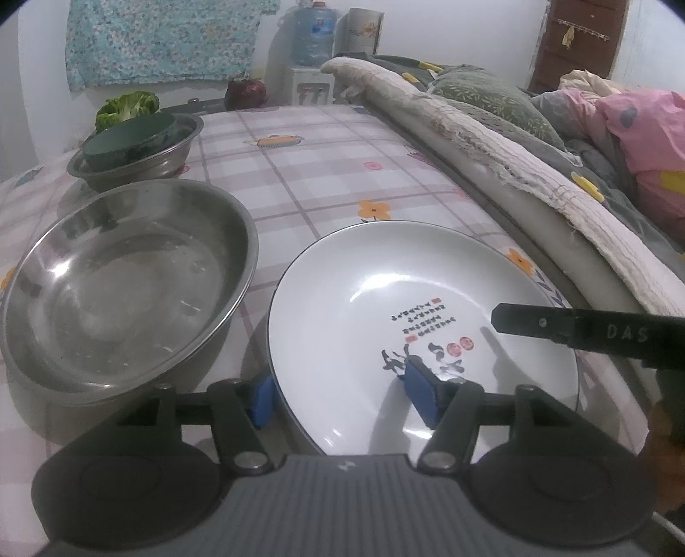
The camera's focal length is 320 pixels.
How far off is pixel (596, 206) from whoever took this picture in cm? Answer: about 27.2cm
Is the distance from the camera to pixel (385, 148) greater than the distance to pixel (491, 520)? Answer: yes
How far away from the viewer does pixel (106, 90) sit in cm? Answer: about 123.9cm
